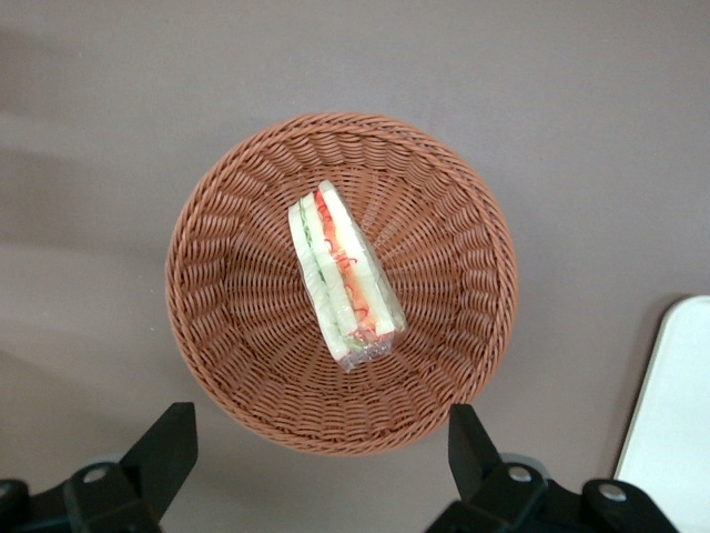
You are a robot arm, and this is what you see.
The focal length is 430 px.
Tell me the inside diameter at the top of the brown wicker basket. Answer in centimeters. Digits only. 27.3
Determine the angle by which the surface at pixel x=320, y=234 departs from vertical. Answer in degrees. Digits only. 39
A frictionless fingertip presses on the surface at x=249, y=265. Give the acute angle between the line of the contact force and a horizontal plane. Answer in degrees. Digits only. 84
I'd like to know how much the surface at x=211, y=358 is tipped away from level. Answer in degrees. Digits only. 61
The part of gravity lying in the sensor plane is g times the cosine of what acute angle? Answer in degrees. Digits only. 81
